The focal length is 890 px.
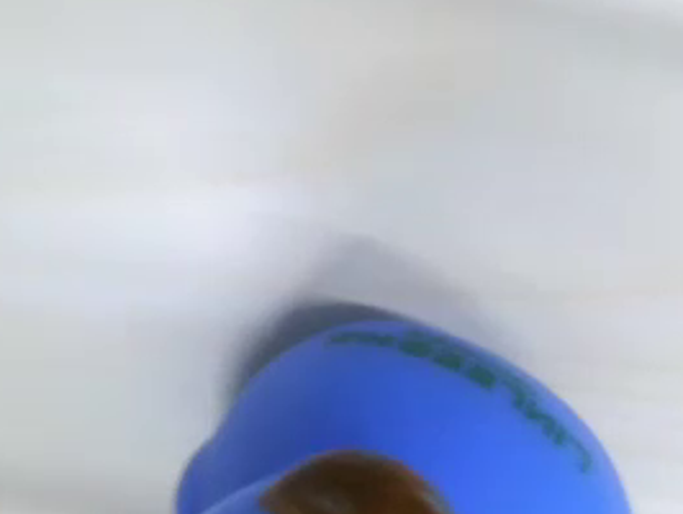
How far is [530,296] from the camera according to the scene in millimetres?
118

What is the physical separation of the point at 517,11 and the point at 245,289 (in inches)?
1.91

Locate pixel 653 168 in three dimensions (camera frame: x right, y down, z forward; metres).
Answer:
(0.039, -0.011, 0.113)

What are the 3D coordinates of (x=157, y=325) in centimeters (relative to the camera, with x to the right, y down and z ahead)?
(-2.5, 0.9, 12.4)

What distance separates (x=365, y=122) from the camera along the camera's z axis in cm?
11.5

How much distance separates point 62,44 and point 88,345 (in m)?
0.039

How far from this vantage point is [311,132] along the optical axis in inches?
4.56

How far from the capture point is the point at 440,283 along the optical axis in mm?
119

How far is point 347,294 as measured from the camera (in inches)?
4.72

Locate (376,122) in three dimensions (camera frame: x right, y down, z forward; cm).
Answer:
(0.4, -1.7, 11.5)

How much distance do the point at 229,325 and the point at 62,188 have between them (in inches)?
1.09

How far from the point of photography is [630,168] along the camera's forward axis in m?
0.113

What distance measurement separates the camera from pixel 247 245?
0.120 m

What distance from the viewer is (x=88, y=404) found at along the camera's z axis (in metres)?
0.128

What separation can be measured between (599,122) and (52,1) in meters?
0.068

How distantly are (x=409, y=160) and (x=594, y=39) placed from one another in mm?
26

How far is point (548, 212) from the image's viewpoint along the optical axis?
115 millimetres
